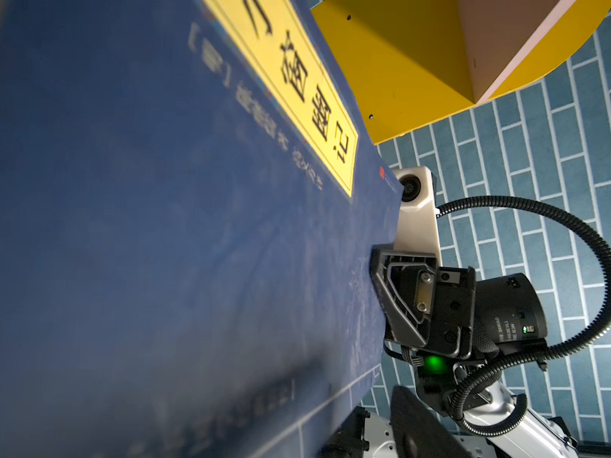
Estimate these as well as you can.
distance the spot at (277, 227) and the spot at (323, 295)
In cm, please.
approx 3.6 centimetres

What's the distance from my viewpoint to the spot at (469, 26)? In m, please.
Somewhere near 0.316 metres.

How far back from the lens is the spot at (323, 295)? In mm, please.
96 millimetres.

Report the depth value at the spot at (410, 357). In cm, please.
Depth: 16.8 centimetres.

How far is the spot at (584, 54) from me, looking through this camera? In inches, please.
That's 20.7 inches.

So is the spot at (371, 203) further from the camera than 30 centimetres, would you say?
nope

